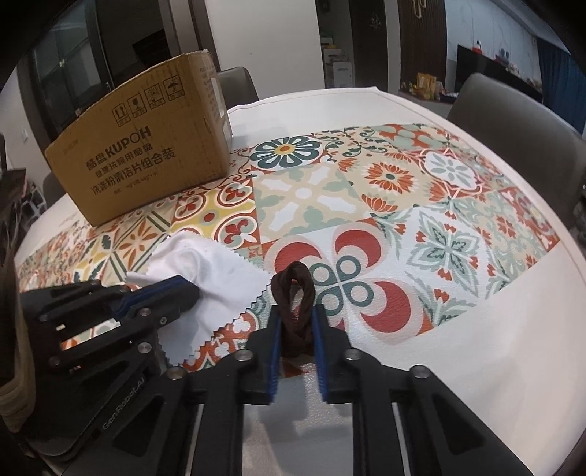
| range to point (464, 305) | 12 cm |
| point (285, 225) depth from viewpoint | 18 cm |
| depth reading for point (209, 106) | 18 cm |
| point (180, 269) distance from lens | 16 cm |
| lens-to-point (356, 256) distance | 15 cm |
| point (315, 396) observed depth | 10 cm |
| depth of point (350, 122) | 31 cm |
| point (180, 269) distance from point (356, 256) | 13 cm |
